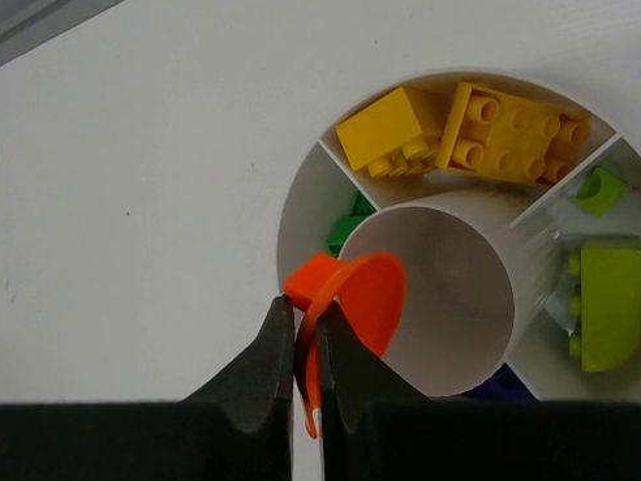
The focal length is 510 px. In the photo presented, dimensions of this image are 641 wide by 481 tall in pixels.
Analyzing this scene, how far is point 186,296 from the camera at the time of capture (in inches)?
15.35

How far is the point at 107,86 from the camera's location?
0.406 metres

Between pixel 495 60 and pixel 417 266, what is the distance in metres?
0.108

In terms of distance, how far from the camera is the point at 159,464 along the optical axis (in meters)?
0.032

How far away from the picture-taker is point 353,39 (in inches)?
11.30

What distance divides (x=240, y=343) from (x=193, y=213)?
0.100 m

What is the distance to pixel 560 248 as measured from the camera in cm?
21.2

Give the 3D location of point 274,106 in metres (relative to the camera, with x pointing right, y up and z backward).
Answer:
(-0.029, 0.085, -0.322)

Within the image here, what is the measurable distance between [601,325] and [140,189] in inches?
13.13

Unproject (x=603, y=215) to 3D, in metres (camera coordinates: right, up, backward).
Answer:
(0.115, 0.010, -0.207)

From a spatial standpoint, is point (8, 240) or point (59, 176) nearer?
point (59, 176)

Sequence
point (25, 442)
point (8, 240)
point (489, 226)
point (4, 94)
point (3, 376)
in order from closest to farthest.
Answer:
point (25, 442), point (489, 226), point (4, 94), point (8, 240), point (3, 376)

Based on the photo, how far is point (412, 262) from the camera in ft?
0.772

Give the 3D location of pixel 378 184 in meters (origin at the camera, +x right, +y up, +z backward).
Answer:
(0.023, 0.022, -0.201)

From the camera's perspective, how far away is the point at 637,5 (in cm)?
21.5

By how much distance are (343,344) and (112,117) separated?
14.53 inches

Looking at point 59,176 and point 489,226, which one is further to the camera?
point 59,176

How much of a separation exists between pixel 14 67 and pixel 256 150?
304mm

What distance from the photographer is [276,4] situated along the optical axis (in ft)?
1.020

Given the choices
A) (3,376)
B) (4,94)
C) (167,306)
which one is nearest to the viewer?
(167,306)

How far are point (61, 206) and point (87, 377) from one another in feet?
0.528

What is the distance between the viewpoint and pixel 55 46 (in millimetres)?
437
